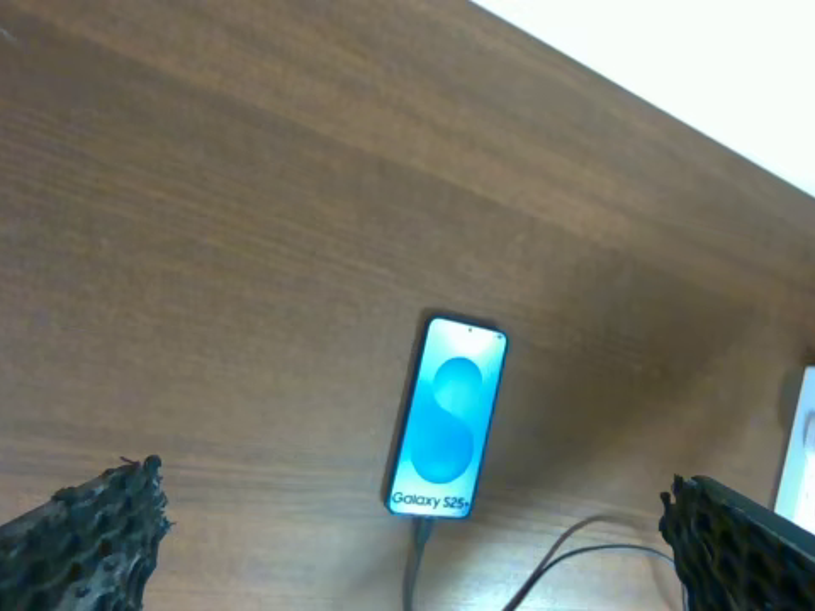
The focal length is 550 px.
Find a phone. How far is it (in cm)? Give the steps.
Pixel: (464, 347)
Opposite edges: (425, 515), (469, 323)
Span in the image = sqrt((469 - 425)^2 + (515 - 323)^2) = 197 px
Physical span: about 15.7 cm
Distance = focal length * physical span / span in the image = 550 * 15.7 / 197 = 43.8 cm
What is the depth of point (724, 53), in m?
0.436
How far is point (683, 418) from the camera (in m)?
0.568
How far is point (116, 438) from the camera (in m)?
0.354
